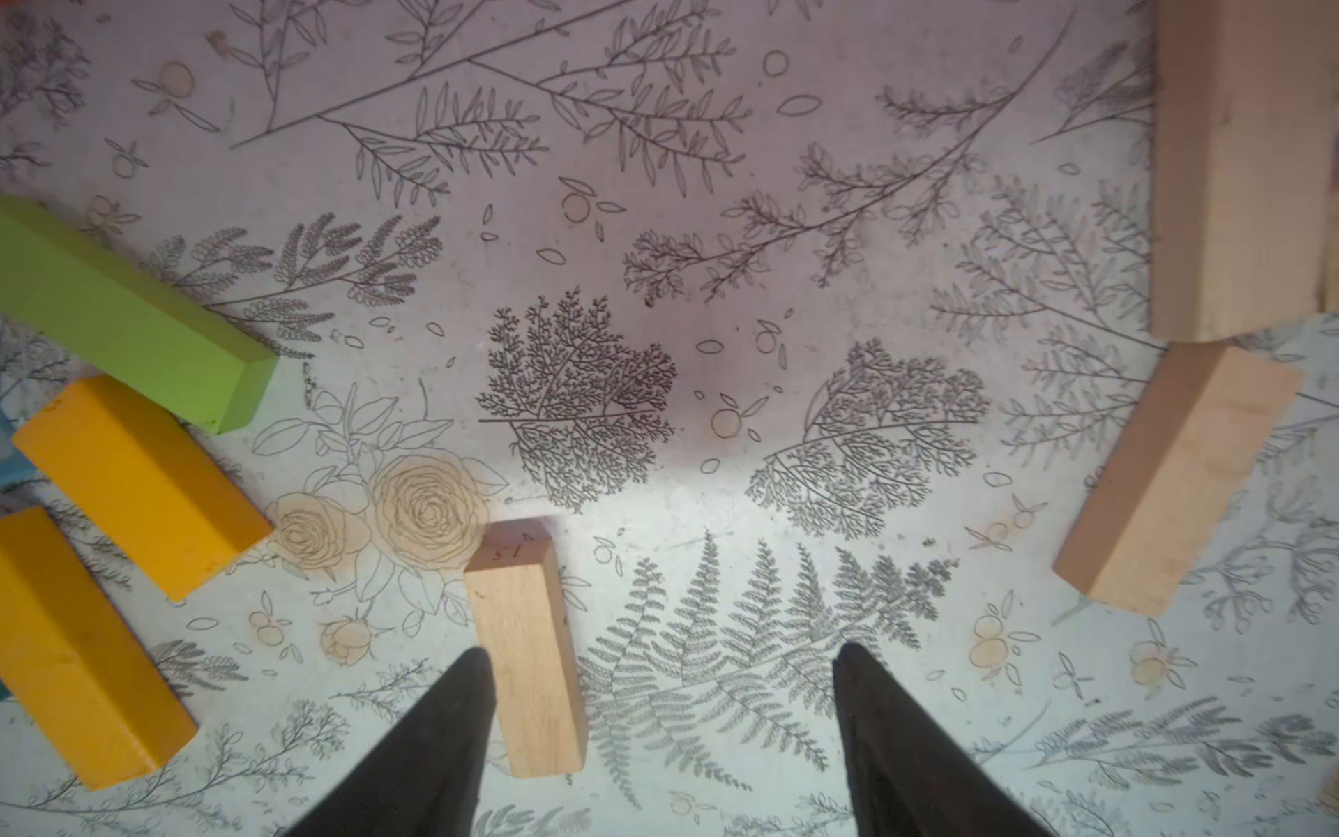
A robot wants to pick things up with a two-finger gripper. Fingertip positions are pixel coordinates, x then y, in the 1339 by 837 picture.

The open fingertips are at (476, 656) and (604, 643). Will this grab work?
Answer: Yes

